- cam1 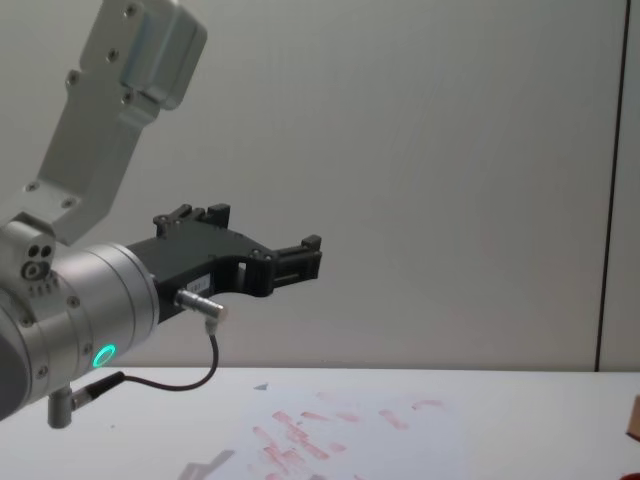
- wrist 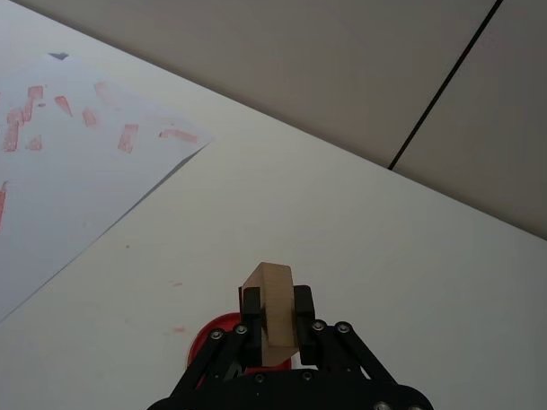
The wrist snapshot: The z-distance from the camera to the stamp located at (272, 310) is 161 millimeters.
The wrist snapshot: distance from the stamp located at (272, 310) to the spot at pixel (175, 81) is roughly 306 millimeters
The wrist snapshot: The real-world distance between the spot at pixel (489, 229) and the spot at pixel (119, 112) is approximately 395 millimeters.
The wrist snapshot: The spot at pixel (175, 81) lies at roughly 382 millimeters from the camera.
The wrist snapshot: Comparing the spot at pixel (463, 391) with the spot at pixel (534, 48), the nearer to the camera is the spot at pixel (463, 391).
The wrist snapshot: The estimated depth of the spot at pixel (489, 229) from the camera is 373 millimeters.
